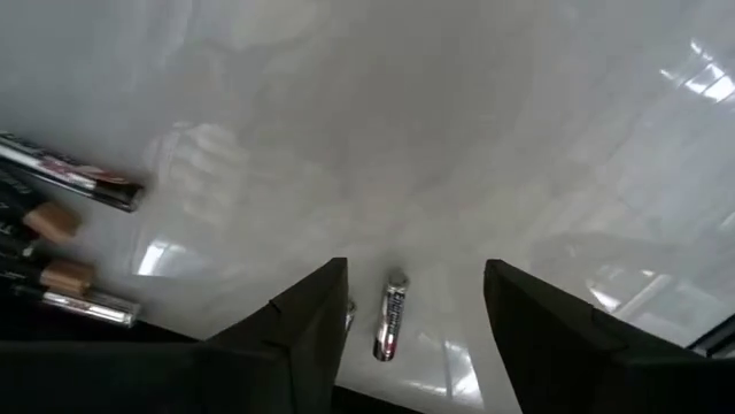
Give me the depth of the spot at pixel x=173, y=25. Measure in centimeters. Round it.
10

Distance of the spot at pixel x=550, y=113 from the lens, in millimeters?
119

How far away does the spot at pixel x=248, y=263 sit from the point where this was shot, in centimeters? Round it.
15

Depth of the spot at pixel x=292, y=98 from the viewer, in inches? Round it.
5

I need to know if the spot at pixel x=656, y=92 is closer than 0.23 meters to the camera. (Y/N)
Y.

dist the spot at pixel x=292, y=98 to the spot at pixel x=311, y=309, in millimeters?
70

